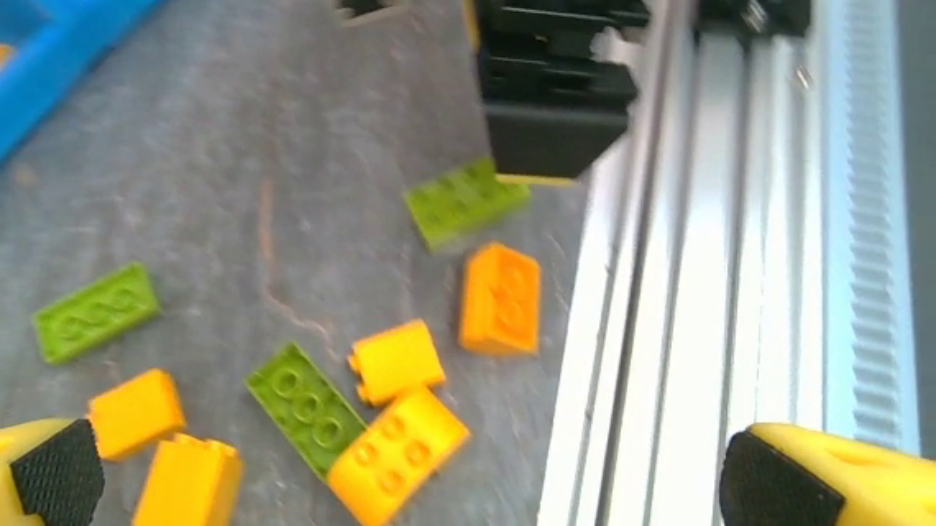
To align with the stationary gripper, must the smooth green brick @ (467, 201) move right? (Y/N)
N.
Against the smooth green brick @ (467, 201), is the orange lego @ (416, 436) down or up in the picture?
Down.
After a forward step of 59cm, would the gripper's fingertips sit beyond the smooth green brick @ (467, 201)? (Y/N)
Y.
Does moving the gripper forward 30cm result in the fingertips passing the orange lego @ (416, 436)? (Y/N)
Y.
